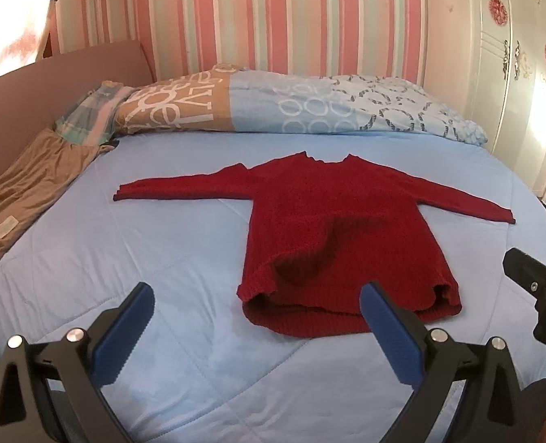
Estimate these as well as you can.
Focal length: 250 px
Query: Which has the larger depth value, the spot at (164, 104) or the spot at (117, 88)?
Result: the spot at (117, 88)
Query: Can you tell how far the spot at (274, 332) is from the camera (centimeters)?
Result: approximately 33.6 centimetres
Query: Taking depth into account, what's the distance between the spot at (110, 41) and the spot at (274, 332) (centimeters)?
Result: approximately 202.7 centimetres
